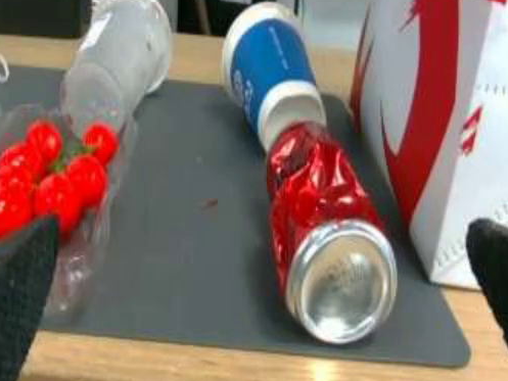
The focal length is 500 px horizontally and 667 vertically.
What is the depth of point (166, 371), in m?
0.242
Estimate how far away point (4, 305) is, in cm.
9.1
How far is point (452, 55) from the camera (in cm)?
29.4
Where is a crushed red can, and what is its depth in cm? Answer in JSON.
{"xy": [331, 248], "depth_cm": 24.0}
